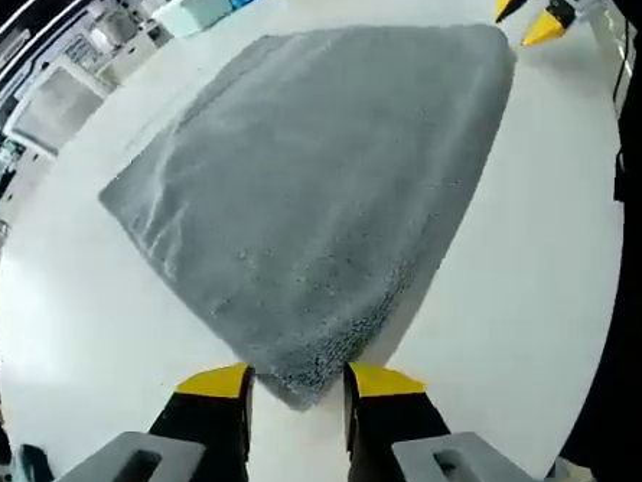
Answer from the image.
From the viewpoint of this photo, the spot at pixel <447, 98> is 20 centimetres away.
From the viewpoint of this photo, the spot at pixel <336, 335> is 14 centimetres away.
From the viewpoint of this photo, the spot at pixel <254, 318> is 16 centimetres away.
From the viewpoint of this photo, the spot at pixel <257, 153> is 24 centimetres away.
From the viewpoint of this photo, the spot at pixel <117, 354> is 20 centimetres away.
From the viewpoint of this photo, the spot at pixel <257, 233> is 19 centimetres away.
